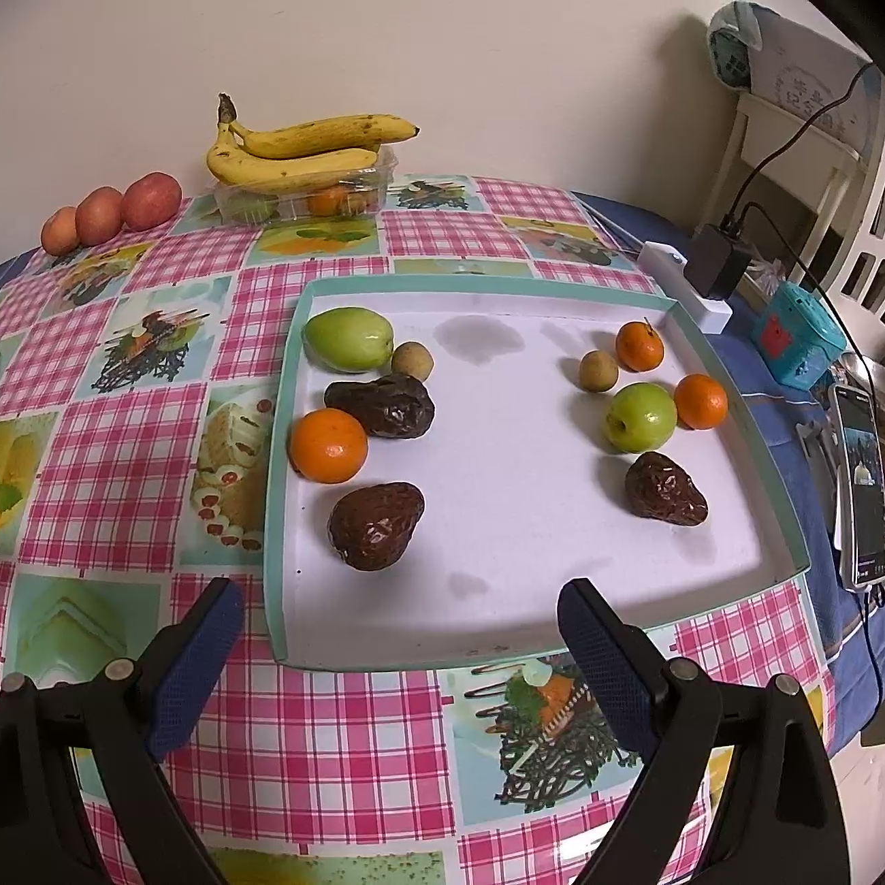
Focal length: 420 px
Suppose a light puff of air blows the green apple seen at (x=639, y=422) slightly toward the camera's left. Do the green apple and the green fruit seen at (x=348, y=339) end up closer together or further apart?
closer together
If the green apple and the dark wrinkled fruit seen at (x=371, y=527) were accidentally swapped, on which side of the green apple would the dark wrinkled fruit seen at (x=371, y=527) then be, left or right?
right
